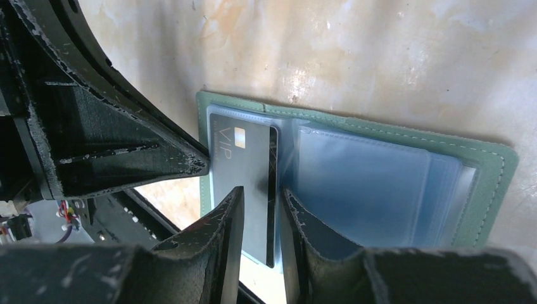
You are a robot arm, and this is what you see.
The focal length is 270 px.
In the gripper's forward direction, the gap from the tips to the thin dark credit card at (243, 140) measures 0.9 inches.
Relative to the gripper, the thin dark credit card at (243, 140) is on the left.
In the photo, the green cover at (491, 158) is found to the right of the gripper.
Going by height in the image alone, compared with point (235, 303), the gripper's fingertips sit higher.
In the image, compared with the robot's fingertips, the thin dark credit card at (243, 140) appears higher.
